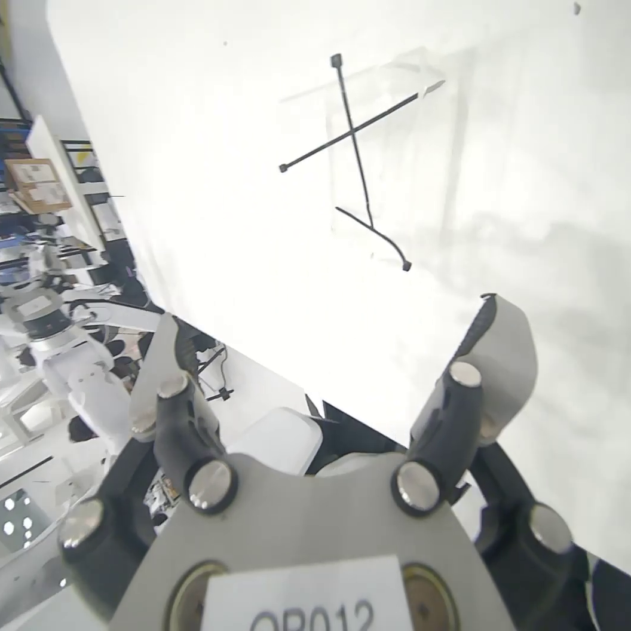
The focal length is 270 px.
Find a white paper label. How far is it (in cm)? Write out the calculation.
Pixel: (360, 594)
Opposite edges: (207, 593), (404, 593)
Size in pixels = 404 - 207 = 197 px
Physical size ≈ 3.2 cm
Distance from the camera = focal length × physical size / size in pixels = 270 × 3.2 / 197 = 4.4 cm
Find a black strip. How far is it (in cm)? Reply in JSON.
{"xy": [49, 459], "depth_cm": 414.4}
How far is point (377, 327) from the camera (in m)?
0.229
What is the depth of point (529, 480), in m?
0.184
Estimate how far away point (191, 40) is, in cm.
25.5
